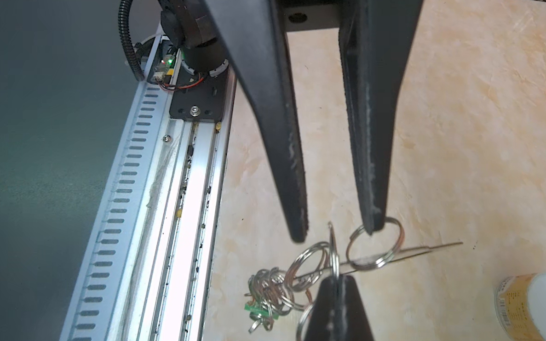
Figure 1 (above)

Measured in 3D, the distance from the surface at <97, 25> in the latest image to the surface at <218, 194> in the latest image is 33 cm.
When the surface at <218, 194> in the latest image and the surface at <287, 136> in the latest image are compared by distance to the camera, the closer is the surface at <287, 136> in the latest image.
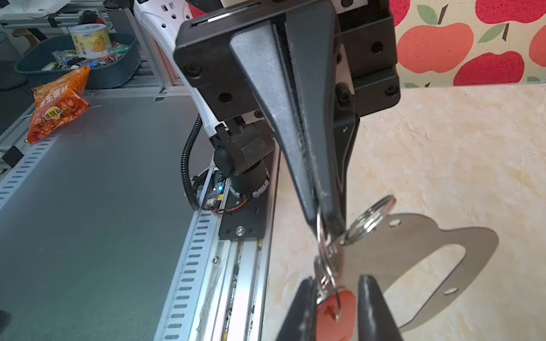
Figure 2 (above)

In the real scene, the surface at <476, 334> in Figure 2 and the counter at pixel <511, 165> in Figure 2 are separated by 30 cm, point to point.
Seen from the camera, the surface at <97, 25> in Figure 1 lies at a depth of 52 cm.
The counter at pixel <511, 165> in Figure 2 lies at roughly 51 cm from the camera.
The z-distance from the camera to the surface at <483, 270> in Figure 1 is 39 cm.
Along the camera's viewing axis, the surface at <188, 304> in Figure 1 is 39 cm out.
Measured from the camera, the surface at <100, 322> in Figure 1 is 39 cm away.
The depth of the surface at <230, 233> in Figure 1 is 41 cm.
